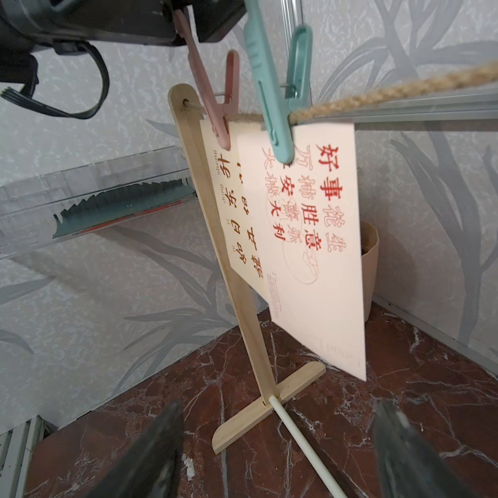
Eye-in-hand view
Figure out the distance from the fingertips to the teal clothespeg located at (276, 106). Answer in millimetres. Leave out the unit.
Answer:
127
Which way should you move, and how far in each direction, so you point directly at the pink clothespeg located at (218, 111)? Answer in millimetres. Leave out the unit. Count right and up as positive.
Answer:
[-44, 82]
gripper pushed 300 millimetres where it points... still short of the pink clothespeg located at (218, 111)?
Answer:
nope
